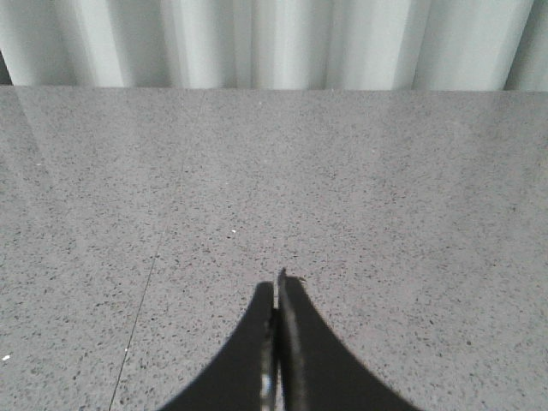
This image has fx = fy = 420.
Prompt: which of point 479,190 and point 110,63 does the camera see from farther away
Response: Point 110,63.

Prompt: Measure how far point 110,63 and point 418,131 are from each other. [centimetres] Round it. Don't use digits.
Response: Forty-three centimetres.

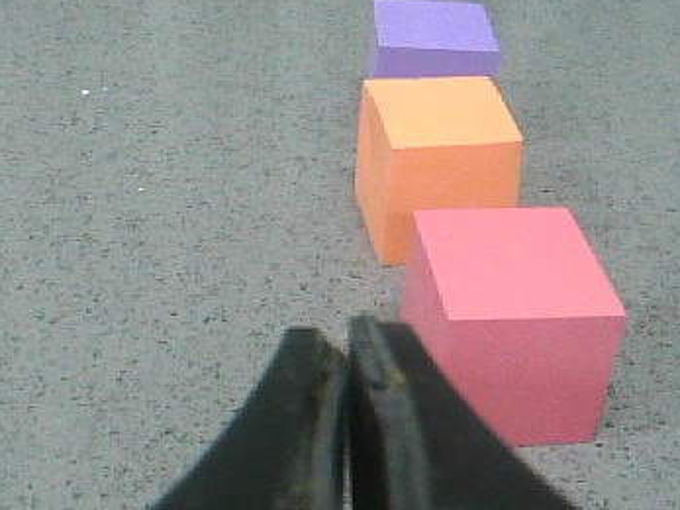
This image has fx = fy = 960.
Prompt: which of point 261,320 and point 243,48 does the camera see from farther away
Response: Point 243,48.

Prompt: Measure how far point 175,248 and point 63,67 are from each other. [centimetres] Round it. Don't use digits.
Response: Nineteen centimetres.

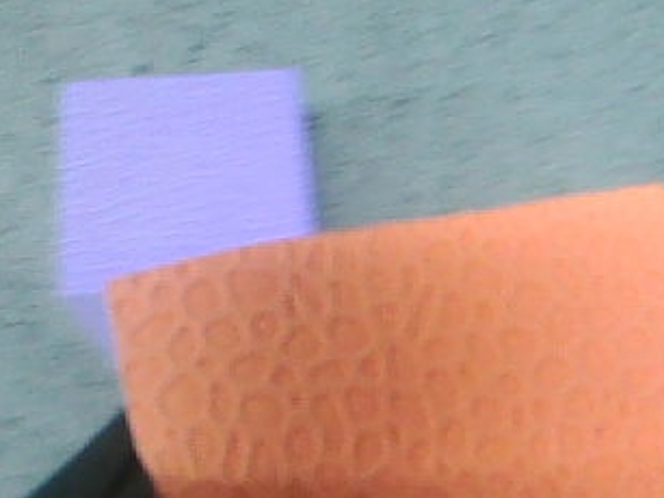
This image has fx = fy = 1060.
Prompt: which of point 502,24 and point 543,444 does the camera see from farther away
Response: Point 502,24.

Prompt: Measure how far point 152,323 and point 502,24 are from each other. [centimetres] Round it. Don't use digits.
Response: Twenty-seven centimetres.

